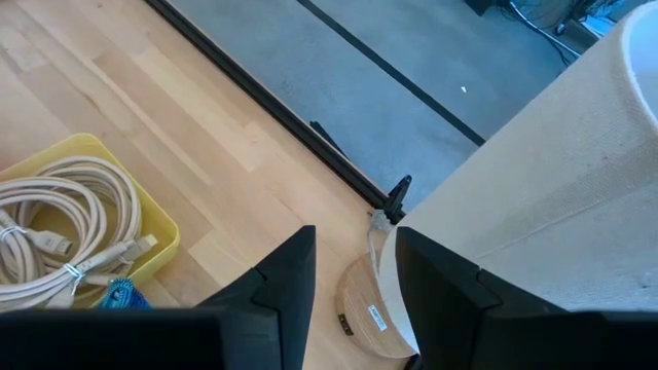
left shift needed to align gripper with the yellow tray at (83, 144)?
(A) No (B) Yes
B
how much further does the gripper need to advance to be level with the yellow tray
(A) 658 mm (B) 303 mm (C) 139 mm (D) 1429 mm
B
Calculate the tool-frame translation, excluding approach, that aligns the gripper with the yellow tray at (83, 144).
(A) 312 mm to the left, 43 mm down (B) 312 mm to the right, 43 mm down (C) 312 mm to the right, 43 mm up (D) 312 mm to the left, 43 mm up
A
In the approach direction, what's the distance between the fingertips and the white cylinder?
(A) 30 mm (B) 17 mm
A
